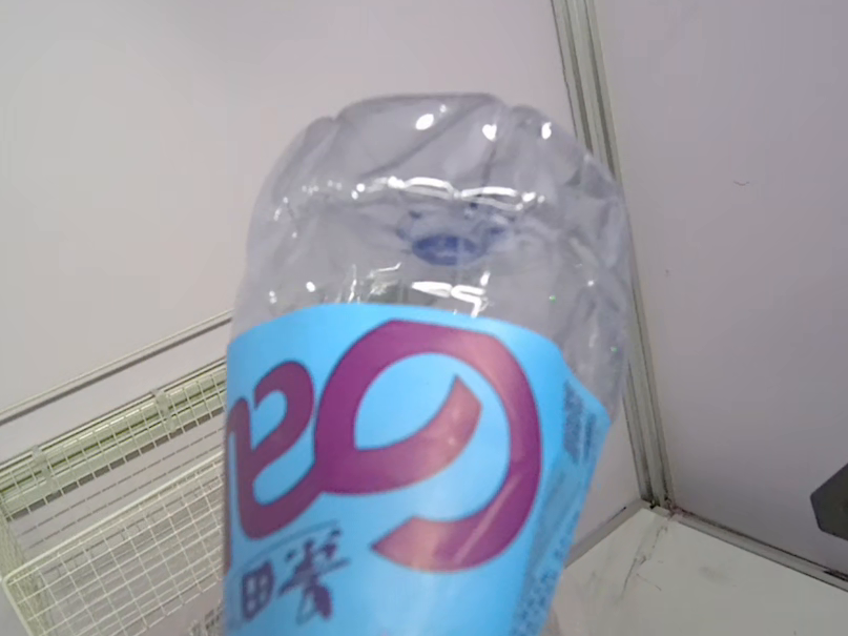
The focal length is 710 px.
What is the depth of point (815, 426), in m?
0.758
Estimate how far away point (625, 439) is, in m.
0.955
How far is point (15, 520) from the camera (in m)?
0.563
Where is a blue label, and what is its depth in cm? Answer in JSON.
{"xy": [412, 427], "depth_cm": 7.7}
